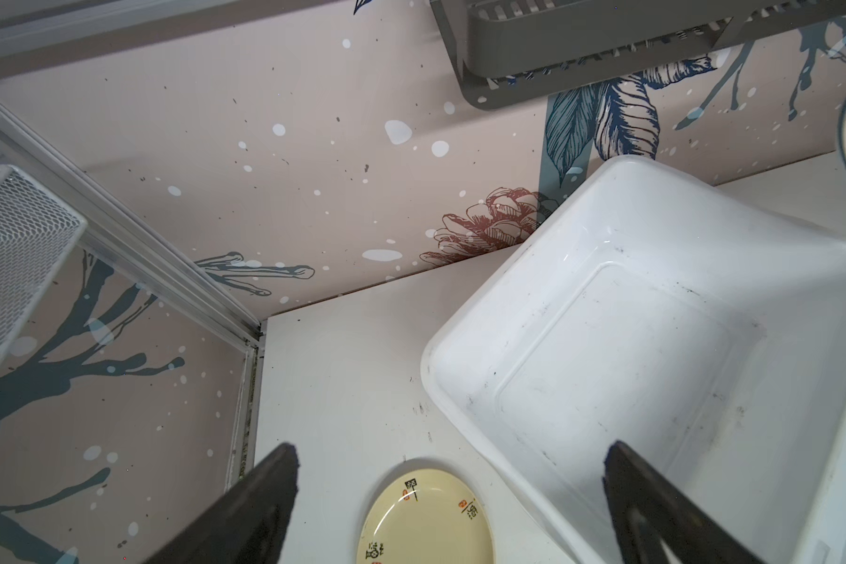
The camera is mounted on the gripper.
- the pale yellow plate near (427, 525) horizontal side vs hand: Left.
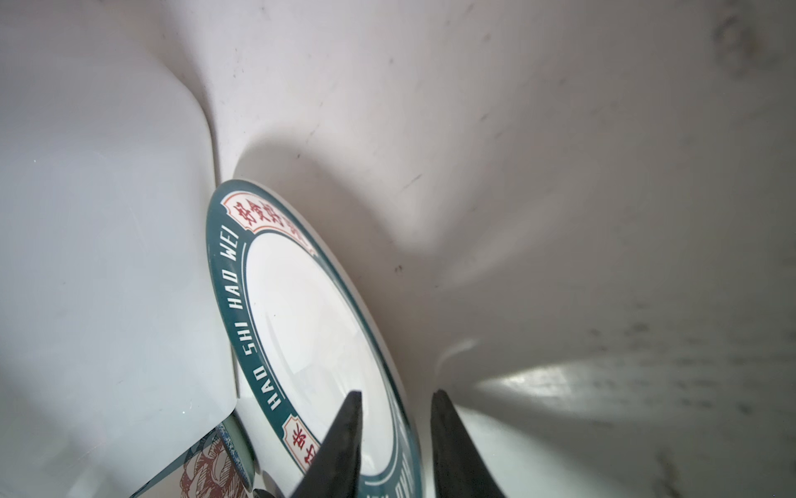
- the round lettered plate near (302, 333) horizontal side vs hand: Left.
